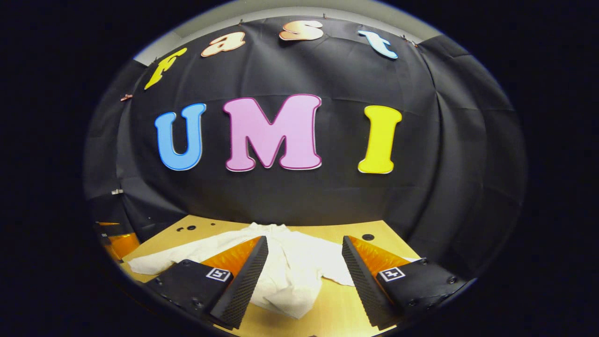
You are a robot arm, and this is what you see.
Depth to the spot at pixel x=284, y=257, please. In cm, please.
42.7 centimetres

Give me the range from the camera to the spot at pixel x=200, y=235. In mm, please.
521 millimetres

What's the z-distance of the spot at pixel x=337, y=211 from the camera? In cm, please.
63.9 centimetres

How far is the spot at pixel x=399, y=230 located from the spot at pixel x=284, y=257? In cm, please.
61.3 centimetres

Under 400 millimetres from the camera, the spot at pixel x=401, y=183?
nope

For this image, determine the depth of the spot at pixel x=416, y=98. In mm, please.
484 millimetres

